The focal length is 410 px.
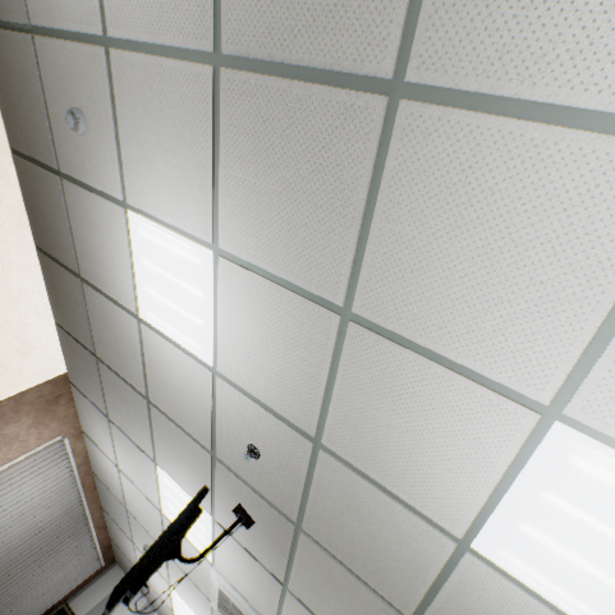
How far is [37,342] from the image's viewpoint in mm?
4969

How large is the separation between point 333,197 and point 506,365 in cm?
106

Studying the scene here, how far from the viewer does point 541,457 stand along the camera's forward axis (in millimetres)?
1747

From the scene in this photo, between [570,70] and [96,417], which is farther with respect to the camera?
[96,417]

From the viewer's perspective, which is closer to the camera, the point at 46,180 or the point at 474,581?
the point at 474,581

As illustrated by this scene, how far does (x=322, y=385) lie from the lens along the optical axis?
242 centimetres

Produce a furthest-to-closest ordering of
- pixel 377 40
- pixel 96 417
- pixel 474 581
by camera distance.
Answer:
pixel 96 417 > pixel 474 581 > pixel 377 40

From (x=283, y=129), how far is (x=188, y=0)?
0.81 meters

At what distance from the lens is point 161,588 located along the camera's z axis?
6.44 m

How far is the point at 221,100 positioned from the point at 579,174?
1.67 metres

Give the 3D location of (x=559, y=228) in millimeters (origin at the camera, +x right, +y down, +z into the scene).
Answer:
(854, -261, 1465)

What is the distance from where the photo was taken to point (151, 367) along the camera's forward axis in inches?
148

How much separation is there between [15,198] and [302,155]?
3.78m

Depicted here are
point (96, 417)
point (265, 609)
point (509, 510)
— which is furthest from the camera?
point (96, 417)

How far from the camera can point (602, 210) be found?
4.53 ft

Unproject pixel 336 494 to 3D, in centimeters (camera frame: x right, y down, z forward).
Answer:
(20, 127, 269)

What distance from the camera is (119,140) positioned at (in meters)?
2.88

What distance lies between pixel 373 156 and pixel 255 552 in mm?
3692

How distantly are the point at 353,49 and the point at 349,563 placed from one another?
311cm

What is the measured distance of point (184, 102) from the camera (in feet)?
7.75

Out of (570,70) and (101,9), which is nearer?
(570,70)

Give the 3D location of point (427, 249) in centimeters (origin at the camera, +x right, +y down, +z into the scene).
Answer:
(50, -23, 177)

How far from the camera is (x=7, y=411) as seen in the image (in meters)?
4.93
